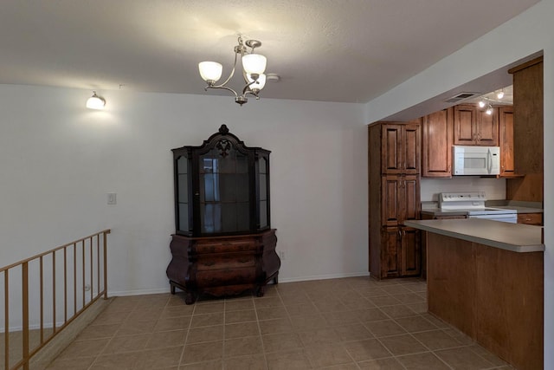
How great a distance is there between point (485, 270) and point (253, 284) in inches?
84.6

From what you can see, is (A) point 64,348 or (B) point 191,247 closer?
(A) point 64,348

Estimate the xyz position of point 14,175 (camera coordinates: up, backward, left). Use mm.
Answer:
(102, -3211, 2814)

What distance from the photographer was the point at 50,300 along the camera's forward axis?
3.33 metres

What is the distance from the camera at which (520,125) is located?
2012mm

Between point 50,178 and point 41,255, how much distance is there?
4.48 feet

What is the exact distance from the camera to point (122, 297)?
343 cm

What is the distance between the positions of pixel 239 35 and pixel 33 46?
1613mm

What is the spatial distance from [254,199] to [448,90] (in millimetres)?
2144

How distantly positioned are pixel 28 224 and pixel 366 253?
403cm

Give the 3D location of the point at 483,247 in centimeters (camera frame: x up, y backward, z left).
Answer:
(-48, -230, -158)

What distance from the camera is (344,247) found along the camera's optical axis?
4.02m

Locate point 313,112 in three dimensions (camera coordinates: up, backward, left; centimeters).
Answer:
(95, -392, -48)

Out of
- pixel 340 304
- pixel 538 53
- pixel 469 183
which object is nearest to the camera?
pixel 538 53

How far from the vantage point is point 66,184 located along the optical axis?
3.34 metres

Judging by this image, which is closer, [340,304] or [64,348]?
[64,348]

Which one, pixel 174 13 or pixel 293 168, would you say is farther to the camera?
pixel 293 168

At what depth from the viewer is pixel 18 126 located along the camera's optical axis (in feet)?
10.6

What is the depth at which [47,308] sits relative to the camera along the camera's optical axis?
3322mm

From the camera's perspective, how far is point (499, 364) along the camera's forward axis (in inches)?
82.5

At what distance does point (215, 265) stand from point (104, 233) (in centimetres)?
132

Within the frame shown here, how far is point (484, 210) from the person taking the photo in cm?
408

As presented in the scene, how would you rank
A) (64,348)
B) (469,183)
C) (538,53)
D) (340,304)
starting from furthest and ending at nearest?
(469,183) > (340,304) > (64,348) > (538,53)
